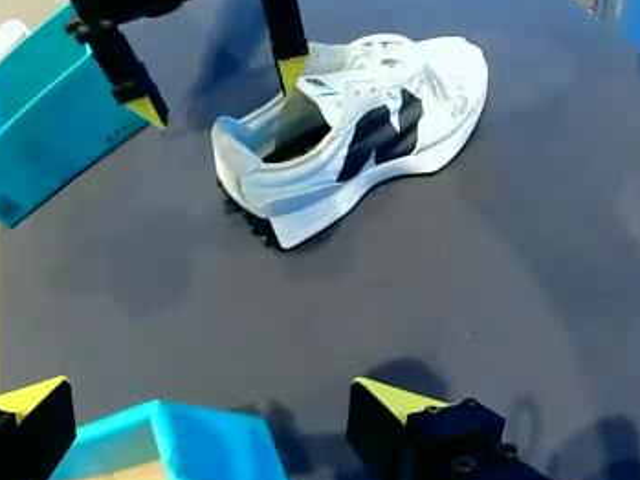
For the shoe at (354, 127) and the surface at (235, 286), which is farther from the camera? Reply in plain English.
The surface at (235, 286) is the farther one.

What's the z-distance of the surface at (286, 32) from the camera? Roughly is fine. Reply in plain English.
208 millimeters, roughly.

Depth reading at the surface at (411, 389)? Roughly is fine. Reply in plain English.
The depth is 273 millimeters.

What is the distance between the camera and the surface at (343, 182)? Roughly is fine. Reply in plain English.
Close to 323 millimeters.

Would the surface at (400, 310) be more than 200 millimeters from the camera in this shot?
Yes.

